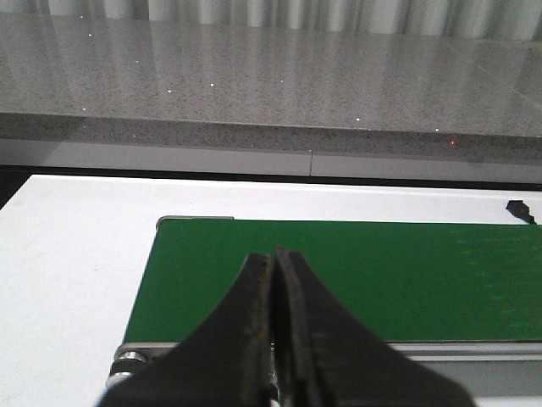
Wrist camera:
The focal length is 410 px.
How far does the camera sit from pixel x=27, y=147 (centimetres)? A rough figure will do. 61
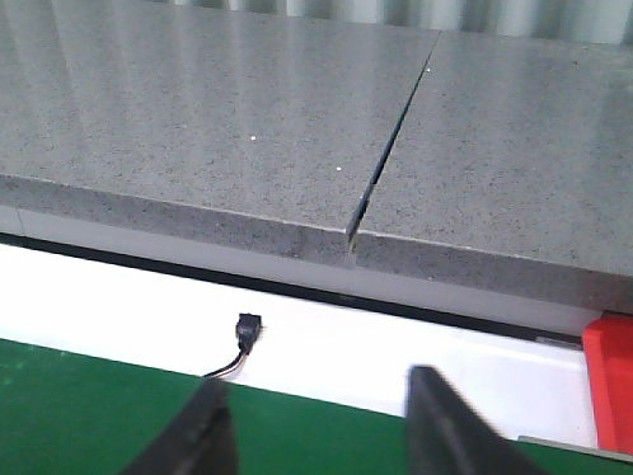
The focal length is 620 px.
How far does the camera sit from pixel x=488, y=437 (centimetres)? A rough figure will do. 9
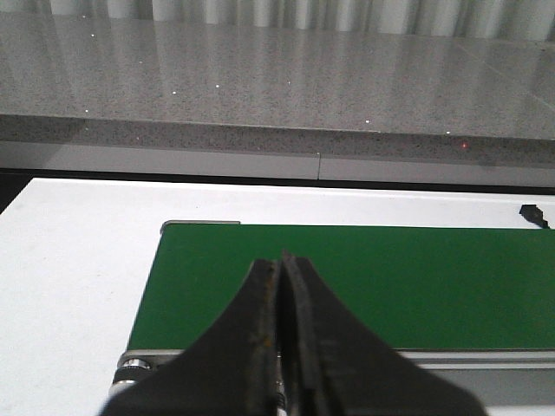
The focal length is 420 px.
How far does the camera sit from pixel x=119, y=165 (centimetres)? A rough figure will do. 62
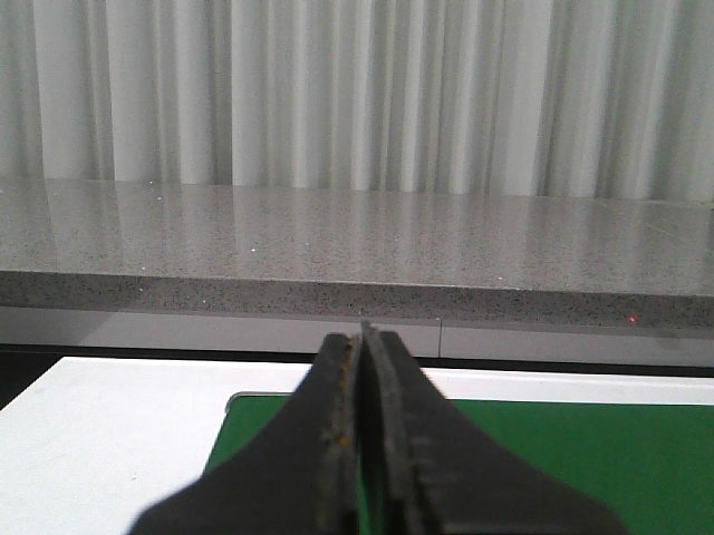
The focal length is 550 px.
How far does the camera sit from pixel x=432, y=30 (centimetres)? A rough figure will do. 111
